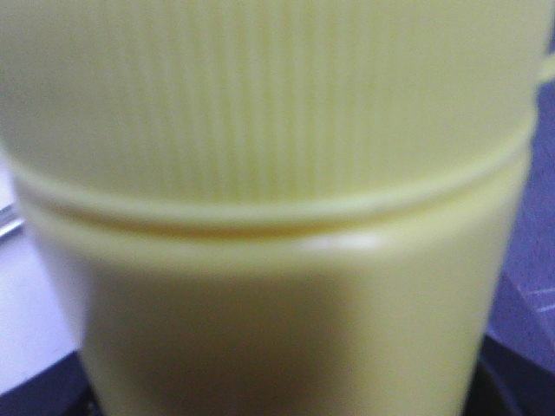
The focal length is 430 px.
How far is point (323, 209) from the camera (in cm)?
6.0
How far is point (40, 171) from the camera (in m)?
0.068
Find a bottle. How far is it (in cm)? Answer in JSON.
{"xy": [269, 190], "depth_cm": 5.8}
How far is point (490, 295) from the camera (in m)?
0.088
